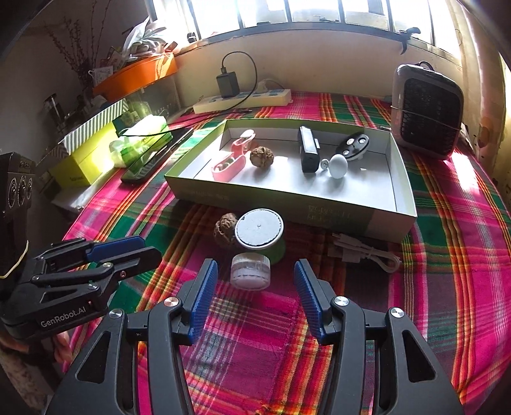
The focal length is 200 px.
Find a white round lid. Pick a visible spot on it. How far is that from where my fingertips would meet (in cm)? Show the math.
Where the fingertips would meet: at (255, 268), depth: about 12.9 cm
White round lid: at (259, 228), depth: about 13.4 cm
Forward = object depth - fingertip depth = 13.4 - 12.9 = 0.5 cm
Right of the fingertips: about 0.3 cm
Down from the fingertips: about -2.7 cm
Straight-line distance = sqrt(forward^2 + right^2 + down^2) = sqrt(0.5^2 + 0.3^2 + (-2.7)^2) = 2.8 cm
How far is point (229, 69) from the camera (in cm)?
46.2
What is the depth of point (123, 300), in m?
0.143
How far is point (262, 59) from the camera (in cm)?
42.2
